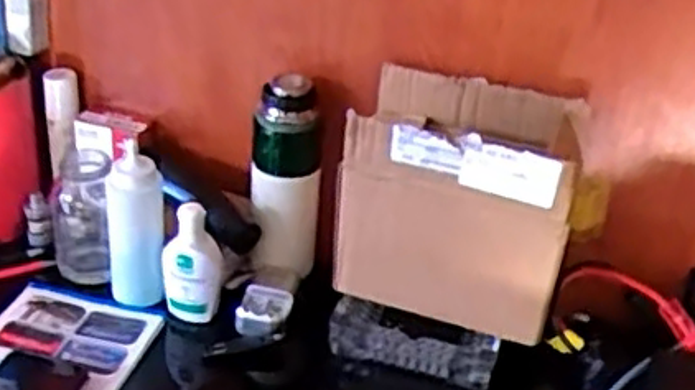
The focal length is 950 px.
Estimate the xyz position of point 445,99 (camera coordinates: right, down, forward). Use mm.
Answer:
(88, -85, 864)

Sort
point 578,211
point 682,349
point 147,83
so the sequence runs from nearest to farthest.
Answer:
point 682,349
point 578,211
point 147,83

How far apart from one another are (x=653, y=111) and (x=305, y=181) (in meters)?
0.319

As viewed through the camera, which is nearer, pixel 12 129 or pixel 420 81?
pixel 420 81

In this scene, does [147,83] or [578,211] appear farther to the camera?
[147,83]

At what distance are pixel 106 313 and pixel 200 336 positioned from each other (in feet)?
0.309

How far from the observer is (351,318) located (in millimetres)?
874

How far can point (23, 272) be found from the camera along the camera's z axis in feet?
3.217

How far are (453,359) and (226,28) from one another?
43.2cm

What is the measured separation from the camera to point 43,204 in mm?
1000

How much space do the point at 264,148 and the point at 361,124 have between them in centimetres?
15.4

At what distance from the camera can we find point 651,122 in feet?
2.742

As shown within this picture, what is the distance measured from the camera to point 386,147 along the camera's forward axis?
2.568 feet

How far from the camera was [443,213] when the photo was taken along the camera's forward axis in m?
0.800

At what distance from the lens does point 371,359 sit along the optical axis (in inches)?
34.15

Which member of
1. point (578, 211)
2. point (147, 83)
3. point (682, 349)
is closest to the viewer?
point (682, 349)

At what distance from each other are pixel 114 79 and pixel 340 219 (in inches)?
17.21

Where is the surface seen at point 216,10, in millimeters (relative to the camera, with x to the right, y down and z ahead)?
(-139, -195, 1009)

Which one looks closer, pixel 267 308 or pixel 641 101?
pixel 641 101

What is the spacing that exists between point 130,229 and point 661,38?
0.529 metres

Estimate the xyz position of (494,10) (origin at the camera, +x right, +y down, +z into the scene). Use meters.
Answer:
(0.127, -0.159, 0.838)

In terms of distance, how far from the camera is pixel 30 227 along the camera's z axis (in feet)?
3.324

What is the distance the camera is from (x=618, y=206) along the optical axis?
0.882 m
